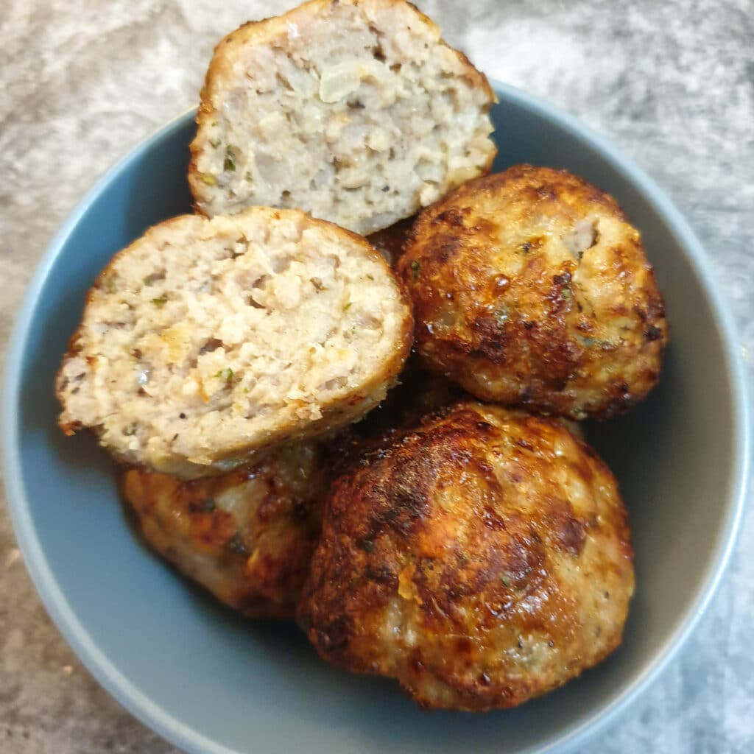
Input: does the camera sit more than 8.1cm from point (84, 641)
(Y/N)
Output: Y
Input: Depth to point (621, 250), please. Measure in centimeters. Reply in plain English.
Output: Approximately 16.8cm.
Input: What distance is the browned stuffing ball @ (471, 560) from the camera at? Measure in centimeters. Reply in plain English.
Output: Roughly 15.3cm.
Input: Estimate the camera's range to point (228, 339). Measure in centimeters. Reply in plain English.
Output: It's 16.0cm away.
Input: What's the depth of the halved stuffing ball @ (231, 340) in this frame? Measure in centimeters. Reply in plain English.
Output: Close to 16.0cm.
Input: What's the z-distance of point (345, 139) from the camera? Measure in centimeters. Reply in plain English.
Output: I'd say 17.6cm.
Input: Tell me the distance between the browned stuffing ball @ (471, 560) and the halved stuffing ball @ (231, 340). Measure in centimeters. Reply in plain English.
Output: I get 4.7cm.
